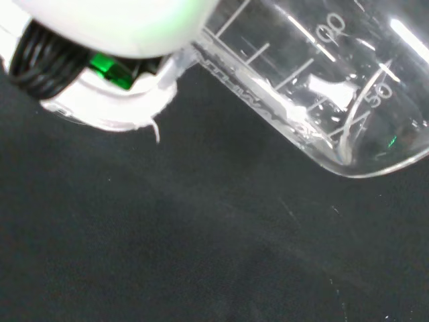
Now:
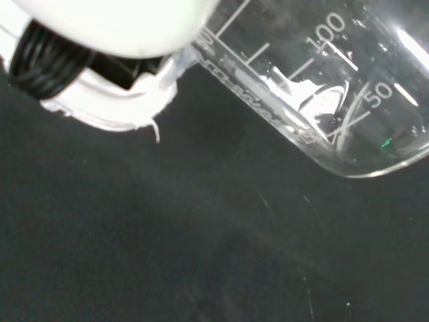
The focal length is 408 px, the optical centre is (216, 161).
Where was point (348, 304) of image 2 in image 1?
[386, 317]
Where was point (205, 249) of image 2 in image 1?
[231, 262]
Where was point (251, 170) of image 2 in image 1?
[275, 181]
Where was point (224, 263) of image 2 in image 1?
[251, 276]
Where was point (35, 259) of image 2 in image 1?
[65, 276]
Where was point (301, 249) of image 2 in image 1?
[331, 261]
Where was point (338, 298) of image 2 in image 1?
[376, 311]
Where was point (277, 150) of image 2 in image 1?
[301, 160]
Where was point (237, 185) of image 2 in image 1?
[261, 197]
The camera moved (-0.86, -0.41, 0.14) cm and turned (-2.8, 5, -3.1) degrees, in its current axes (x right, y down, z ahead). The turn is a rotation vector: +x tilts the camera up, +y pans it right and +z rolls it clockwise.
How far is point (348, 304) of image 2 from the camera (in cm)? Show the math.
Same point in image 1: (386, 317)
Lens distortion: small
Without the rotation = (386, 317) rotated by (2.8, -5, 3.1) degrees = (335, 298)
Parallax in x = 335 − 348 = -13 px
Pixels from centre = 335 − 216 = 119 px
Depth = (focal length × move right − pixels from centre × move ahead) / parallax = (408 × (-0.86) − 119 × 0.14) / (-13) = (-350.88 − 16.66) / (-13) = -367.54 / (-13) = 28.3 cm
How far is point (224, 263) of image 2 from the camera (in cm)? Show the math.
Same point in image 1: (251, 276)
Lens distortion: small
Without the rotation = (251, 276) rotated by (2.8, -5, 3.1) degrees = (209, 255)
Parallax in x = 209 − 224 = -15 px
Pixels from centre = 209 − 216 = -7 px
Depth = (focal length × move right − pixels from centre × move ahead) / parallax = (408 × (-0.86) − (-7) × 0.14) / (-15) = (-350.88 − (-0.98)) / (-15) = -349.9 / (-15) = 23.3 cm
